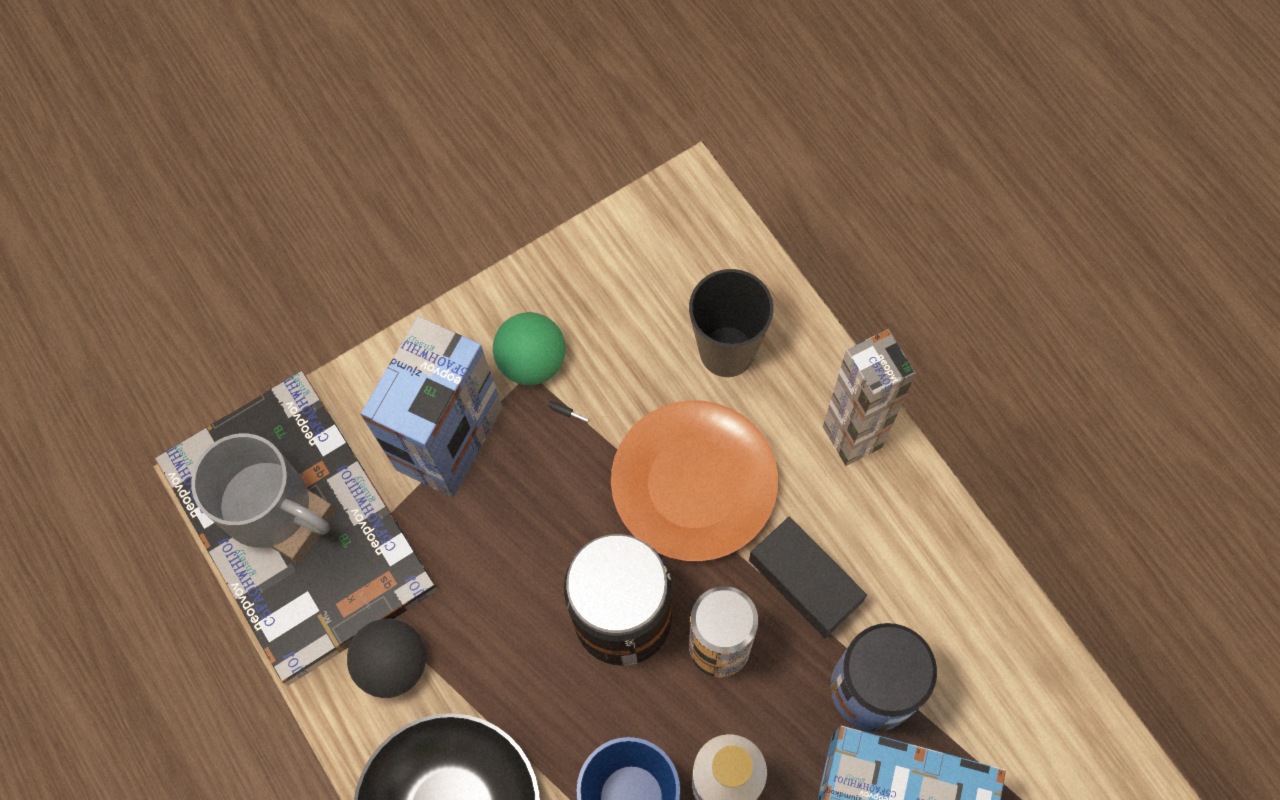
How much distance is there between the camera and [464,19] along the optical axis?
2245mm

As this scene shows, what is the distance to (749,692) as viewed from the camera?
126.2 centimetres

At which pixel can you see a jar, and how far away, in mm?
[619,599], 1143 mm

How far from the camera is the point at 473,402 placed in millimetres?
1254

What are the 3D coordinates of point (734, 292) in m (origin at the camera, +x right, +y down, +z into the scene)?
(0.085, -0.096, 1.311)

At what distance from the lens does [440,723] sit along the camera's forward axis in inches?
48.70

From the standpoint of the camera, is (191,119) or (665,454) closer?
(665,454)

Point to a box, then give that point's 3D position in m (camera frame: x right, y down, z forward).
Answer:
(867,396), at (0.180, -0.003, 1.160)

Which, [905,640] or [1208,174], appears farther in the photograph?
[1208,174]

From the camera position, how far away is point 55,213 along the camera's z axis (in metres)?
2.152

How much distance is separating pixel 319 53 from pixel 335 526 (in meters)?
1.154

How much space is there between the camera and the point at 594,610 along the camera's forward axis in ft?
3.742

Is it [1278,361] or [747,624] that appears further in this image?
[1278,361]

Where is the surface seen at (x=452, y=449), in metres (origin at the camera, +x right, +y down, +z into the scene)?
(-0.161, 0.042, 1.255)

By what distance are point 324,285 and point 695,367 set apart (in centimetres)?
90.6

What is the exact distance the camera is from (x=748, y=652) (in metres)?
1.207

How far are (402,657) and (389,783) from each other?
0.365 feet

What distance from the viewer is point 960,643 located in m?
1.273

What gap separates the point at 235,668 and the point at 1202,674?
1259mm
